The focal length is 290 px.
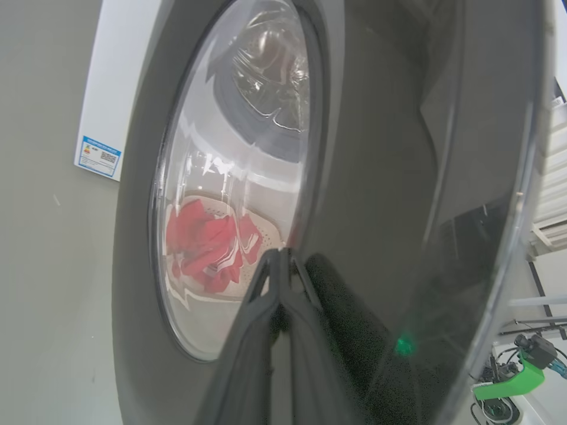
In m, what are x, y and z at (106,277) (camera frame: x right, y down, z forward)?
(-0.367, 0.134, 0.600)

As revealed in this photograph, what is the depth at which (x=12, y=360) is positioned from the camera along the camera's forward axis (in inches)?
18.11

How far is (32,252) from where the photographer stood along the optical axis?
53.5cm

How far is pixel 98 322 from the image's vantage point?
1.835ft

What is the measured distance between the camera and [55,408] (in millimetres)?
471

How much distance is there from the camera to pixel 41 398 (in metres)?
0.47

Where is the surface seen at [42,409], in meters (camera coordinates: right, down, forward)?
(-0.391, 0.322, 0.459)

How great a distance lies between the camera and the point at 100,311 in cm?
56.9

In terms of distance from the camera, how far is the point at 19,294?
0.50 meters

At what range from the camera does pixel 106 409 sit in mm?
514

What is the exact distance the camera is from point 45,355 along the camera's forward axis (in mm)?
491

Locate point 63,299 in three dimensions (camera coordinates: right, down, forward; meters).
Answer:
(-0.412, 0.164, 0.539)

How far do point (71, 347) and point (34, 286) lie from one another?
0.424 ft
